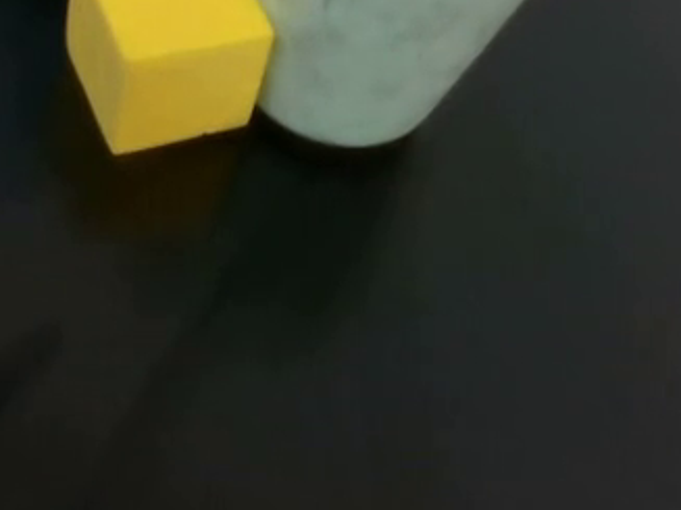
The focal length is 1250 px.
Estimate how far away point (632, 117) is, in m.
0.38
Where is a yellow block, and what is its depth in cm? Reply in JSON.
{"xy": [171, 36], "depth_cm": 29.1}
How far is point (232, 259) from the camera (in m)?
0.30
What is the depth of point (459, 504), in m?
0.29
